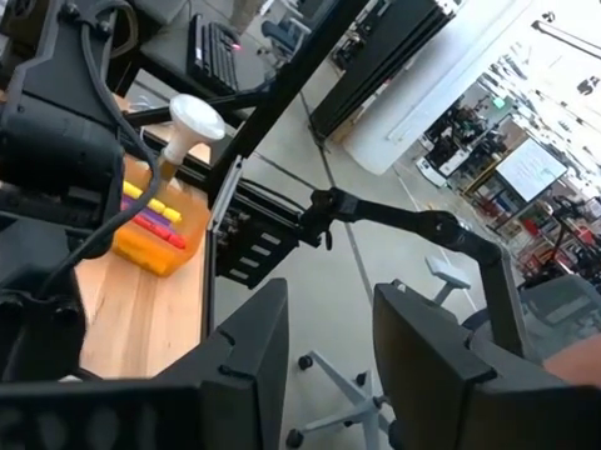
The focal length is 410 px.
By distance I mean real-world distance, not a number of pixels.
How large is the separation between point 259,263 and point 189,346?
15.89 inches

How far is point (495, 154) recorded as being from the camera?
5.306 meters

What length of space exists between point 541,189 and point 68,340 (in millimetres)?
5592

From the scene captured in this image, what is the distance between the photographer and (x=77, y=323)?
0.209m

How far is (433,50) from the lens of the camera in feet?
13.042

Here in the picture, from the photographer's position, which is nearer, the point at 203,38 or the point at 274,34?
the point at 203,38

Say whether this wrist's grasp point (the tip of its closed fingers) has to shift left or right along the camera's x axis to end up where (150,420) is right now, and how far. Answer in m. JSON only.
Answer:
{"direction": "left", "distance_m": 0.023}

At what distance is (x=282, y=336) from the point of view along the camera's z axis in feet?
0.285

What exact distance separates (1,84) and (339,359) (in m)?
1.864

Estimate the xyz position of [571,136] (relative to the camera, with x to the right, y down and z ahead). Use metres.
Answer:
(3.262, -1.062, 4.862)

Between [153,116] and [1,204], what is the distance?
1.704 feet

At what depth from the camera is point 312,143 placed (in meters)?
4.144

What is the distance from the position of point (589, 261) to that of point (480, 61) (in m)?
2.559

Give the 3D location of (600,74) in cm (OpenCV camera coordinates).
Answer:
(344.7, -173.5, 464.4)

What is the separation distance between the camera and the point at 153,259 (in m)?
0.564

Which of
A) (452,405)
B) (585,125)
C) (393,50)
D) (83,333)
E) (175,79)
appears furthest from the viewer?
(585,125)

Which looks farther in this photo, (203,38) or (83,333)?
(203,38)

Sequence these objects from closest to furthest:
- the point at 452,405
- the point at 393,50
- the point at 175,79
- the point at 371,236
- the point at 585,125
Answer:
the point at 452,405 < the point at 175,79 < the point at 371,236 < the point at 393,50 < the point at 585,125

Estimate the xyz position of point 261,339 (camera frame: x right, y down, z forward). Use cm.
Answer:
(-0.7, 2.0, 7.2)

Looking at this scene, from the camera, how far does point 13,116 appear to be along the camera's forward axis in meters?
0.218

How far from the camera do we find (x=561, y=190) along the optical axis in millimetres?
4802

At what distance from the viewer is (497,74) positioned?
17.383 feet

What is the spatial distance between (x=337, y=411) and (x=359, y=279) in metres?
1.147

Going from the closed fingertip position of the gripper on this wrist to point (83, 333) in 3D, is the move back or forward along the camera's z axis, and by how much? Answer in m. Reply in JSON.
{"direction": "forward", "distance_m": 0.106}

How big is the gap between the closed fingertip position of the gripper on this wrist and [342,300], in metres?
2.445

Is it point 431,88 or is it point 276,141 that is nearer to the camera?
point 276,141

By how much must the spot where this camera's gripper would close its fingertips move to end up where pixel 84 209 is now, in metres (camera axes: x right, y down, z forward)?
(-0.144, -0.030, 0.141)
